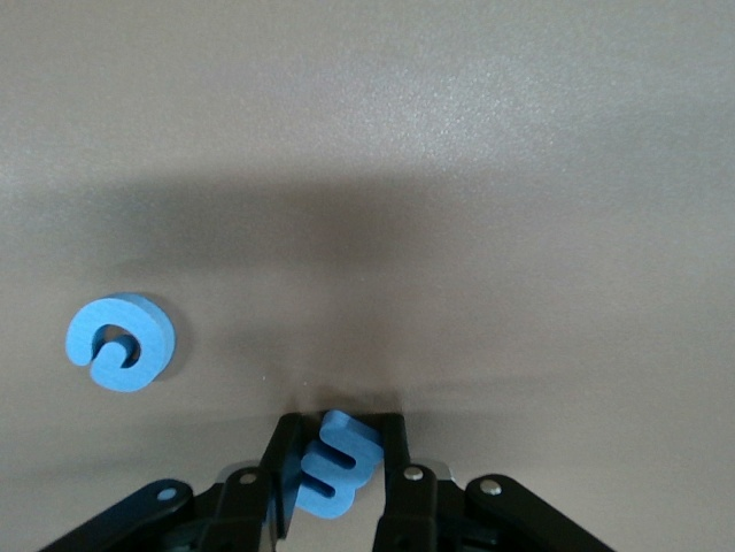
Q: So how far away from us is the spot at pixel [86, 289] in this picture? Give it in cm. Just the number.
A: 14.2
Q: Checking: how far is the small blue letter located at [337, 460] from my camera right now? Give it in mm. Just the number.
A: 147
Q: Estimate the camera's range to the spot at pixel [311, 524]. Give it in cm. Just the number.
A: 16.3
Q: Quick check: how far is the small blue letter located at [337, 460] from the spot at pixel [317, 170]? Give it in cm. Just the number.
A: 9.4
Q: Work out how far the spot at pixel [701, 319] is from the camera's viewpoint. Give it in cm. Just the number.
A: 14.3
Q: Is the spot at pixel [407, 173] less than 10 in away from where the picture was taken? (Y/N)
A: Y
